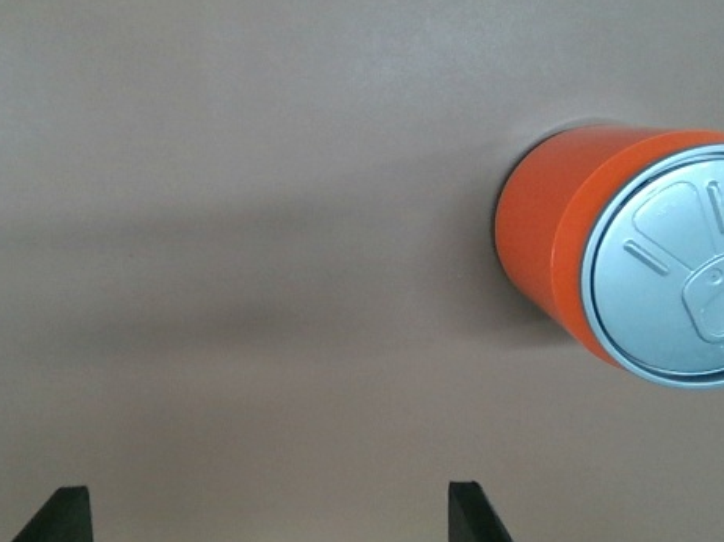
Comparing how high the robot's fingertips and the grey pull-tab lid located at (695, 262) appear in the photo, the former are lower.
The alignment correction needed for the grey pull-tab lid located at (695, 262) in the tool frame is 26 centimeters right and 4 centimeters up.
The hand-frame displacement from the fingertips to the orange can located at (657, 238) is 24 centimeters right, 5 centimeters up and 23 centimeters forward.
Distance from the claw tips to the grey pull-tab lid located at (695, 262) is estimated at 35 centimeters.
